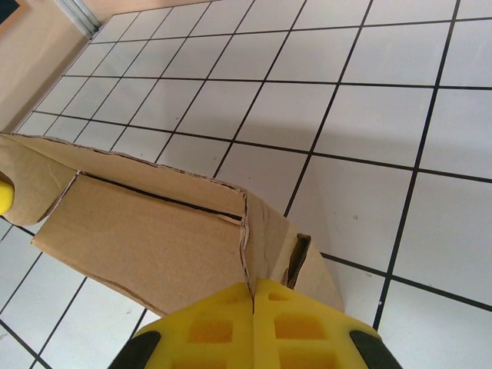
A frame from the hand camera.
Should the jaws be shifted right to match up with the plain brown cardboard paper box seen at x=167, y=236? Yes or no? no
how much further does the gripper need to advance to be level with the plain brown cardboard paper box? 47 mm
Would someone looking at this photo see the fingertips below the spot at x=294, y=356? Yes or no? no
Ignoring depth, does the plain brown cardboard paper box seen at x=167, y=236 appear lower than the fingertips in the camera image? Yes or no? no
